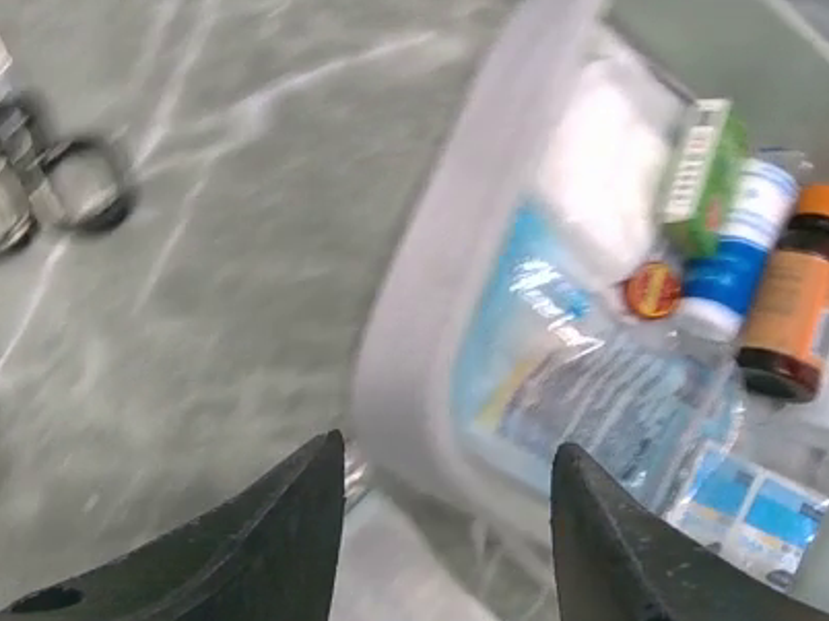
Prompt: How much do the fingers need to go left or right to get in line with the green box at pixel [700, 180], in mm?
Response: Right 94mm.

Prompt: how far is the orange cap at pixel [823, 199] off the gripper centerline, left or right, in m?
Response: Right 0.164m.

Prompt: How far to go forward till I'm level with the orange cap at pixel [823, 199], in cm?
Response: Approx. 21.8cm.

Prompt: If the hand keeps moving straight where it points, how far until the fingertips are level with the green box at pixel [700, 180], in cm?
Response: Approx. 18.9cm.

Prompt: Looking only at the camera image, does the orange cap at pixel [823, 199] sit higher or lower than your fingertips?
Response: Higher.

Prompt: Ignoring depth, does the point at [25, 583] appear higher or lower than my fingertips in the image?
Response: Lower.

